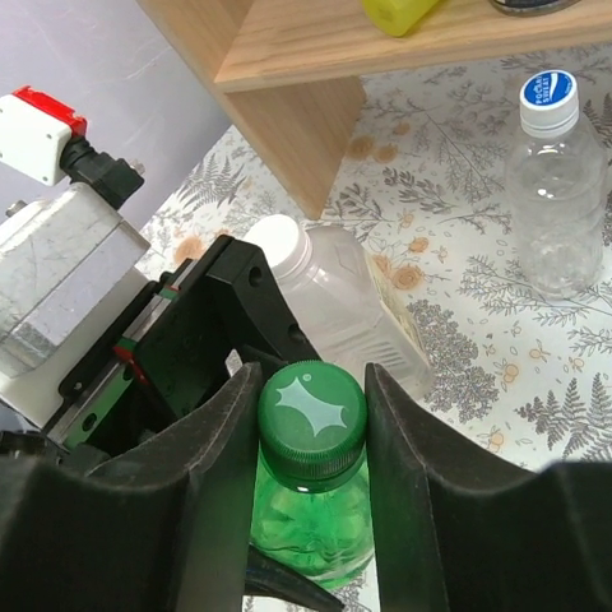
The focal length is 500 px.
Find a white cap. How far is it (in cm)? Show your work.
Pixel: (550, 94)
Opposite edges: (550, 70), (550, 137)
Size in pixels = 137 - 70 = 67 px
Actual size ≈ 3.6 cm
Depth = focal length × actual size / size in pixels = 500 × 3.6 / 67 = 26.9 cm
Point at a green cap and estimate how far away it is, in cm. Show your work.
Pixel: (311, 402)
Opposite edges: (312, 361), (312, 487)
Size in pixels = 487 - 361 = 126 px
Actual size ≈ 3.2 cm
Depth = focal length × actual size / size in pixels = 500 × 3.2 / 126 = 12.7 cm
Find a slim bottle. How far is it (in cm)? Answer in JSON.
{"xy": [557, 160], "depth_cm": 29.8}
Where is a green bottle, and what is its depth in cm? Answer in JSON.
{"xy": [311, 523], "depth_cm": 16.2}
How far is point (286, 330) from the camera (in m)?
0.202
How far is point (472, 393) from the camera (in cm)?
43.4
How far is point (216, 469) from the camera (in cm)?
8.1
